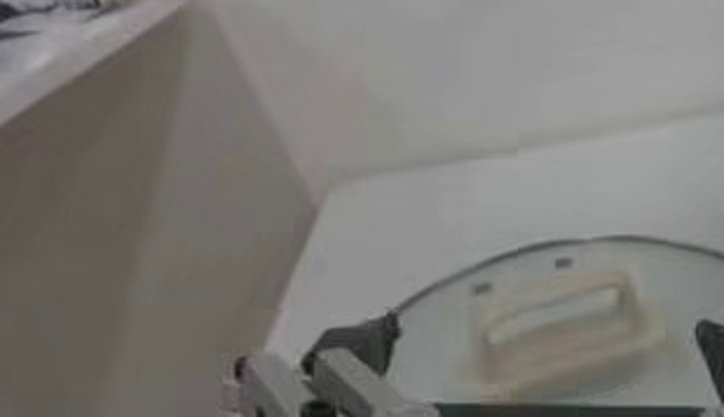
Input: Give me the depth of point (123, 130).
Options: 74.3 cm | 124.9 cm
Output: 74.3 cm
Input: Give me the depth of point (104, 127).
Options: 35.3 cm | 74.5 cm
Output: 74.5 cm
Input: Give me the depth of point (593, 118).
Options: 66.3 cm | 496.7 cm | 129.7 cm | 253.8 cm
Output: 66.3 cm
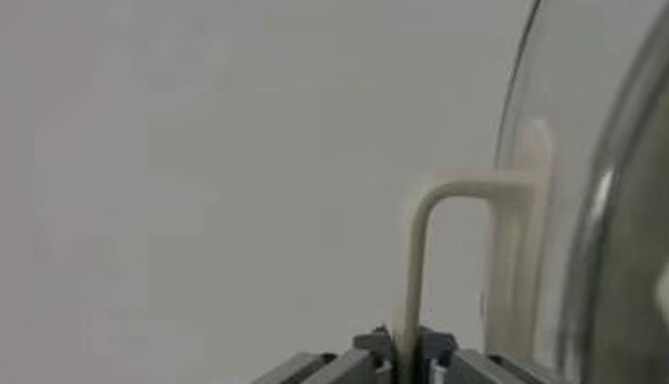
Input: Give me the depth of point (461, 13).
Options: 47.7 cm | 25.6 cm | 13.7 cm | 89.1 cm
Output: 47.7 cm
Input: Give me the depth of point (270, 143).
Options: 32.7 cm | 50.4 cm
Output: 50.4 cm
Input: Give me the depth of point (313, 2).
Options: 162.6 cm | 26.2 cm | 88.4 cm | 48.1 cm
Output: 48.1 cm
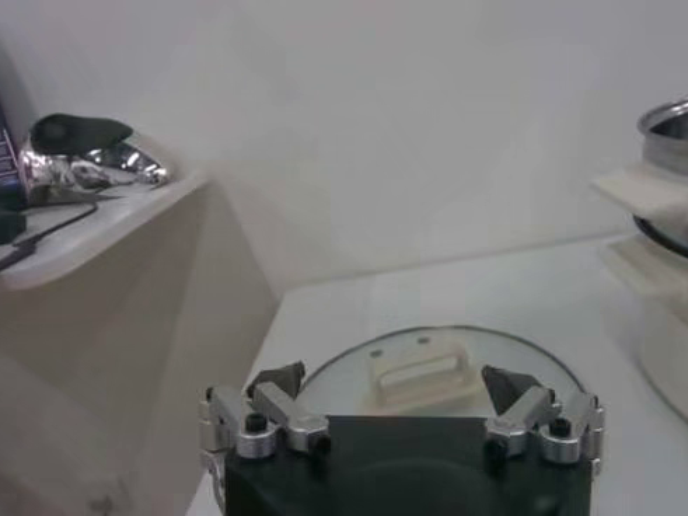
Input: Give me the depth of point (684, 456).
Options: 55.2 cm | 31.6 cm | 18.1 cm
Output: 31.6 cm
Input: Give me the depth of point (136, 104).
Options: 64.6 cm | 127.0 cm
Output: 64.6 cm
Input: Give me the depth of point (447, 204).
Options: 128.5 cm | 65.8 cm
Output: 65.8 cm
